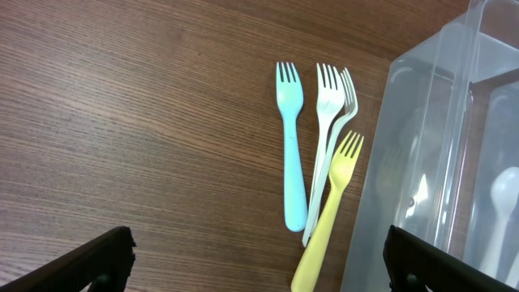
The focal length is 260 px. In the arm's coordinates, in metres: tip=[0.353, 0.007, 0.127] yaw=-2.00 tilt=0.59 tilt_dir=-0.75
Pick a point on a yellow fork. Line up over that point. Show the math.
Yellow fork: pixel (346, 152)
Spot straight below the gripper: (225, 200)
Gap right in the picture ≈ 0.116 m
Gap up in the picture ≈ 0.045 m
Picture right, in the arm's axes = (cos(yaw), sin(yaw)) = (cos(-2.00), sin(-2.00)) = (-0.416, -0.909)
Picture up, in the arm's axes = (-sin(yaw), cos(yaw)) = (0.909, -0.416)
Move = gap right · picture right + gap up · picture up = 0.116 · (-0.416, -0.909) + 0.045 · (0.909, -0.416) = (-0.007, -0.124) m
Goal = tip + move = (0.353, 0.007) + (-0.007, -0.124) = (0.346, -0.117) m
Distance to move = √((-0.007)² + (-0.124)²) = 0.124 m
Lined up to begin with (within 0.02 m)? 0.124 ≥ 0.02, so no
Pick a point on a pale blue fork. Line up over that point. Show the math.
Pale blue fork: pixel (289, 88)
Spot straight below the gripper: (225, 200)
Gap right in the picture ≈ 0.055 m
Gap up in the picture ≈ 0.102 m
Picture right, in the arm's axes = (cos(yaw), sin(yaw)) = (cos(-2.00), sin(-2.00)) = (-0.416, -0.909)
Picture up, in the arm's axes = (-sin(yaw), cos(yaw)) = (0.909, -0.416)
Move = gap right · picture right + gap up · picture up = 0.055 · (-0.416, -0.909) + 0.102 · (0.909, -0.416) = (0.070, -0.092) m
Goal = tip + move = (0.353, 0.007) + (0.070, -0.092) = (0.423, -0.085) m
Distance to move = √(0.070² + (-0.092)²) = 0.116 m
Lined up to begin with (within 0.02 m)? 0.116 ≥ 0.02, so no
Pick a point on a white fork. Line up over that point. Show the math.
White fork: pixel (350, 96)
Spot straight below the gripper: (225, 200)
Gap right in the picture ≈ 0.114 m
Gap up in the picture ≈ 0.099 m
Picture right, in the arm's axes = (cos(yaw), sin(yaw)) = (cos(-2.00), sin(-2.00)) = (-0.416, -0.909)
Picture up, in the arm's axes = (-sin(yaw), cos(yaw)) = (0.909, -0.416)
Move = gap right · picture right + gap up · picture up = 0.114 · (-0.416, -0.909) + 0.099 · (0.909, -0.416) = (0.043, -0.145) m
Goal = tip + move = (0.353, 0.007) + (0.043, -0.145) = (0.396, -0.138) m
Distance to move = √(0.043² + (-0.145)²) = 0.151 m
Lined up to begin with (within 0.02 m)? 0.151 ≥ 0.02, so no
